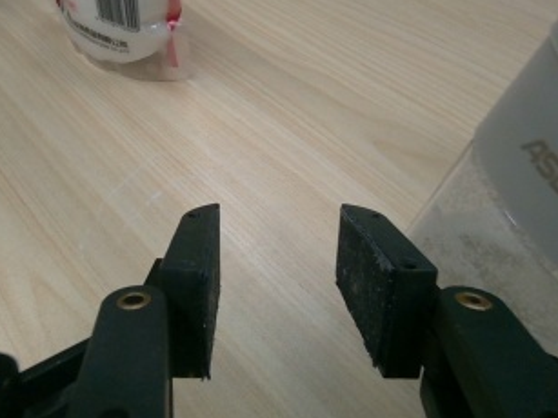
Tell me the distance from the camera to the spot at [246, 80]. Answer in inches.
Answer:
9.6
i need the depth for the spot at [433, 113]
Answer in inches.
Answer:
9.8
Please determine how far apart the spot at [246, 80] and the pouch at [117, 22] are. Answer in inches.
Answer:
3.2
